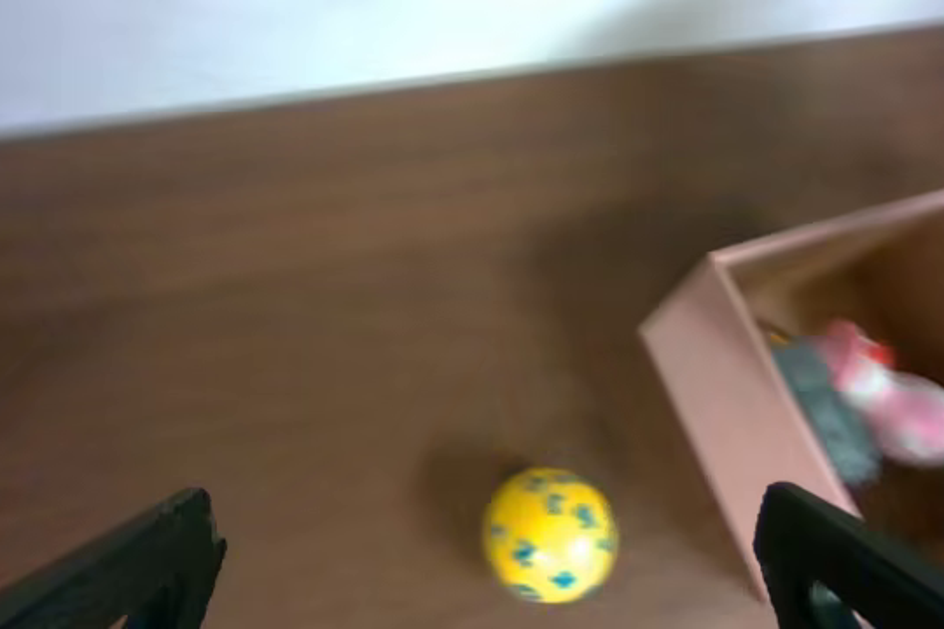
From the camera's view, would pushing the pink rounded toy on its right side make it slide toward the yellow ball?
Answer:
Yes
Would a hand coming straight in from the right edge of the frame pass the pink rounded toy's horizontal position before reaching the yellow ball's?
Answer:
Yes
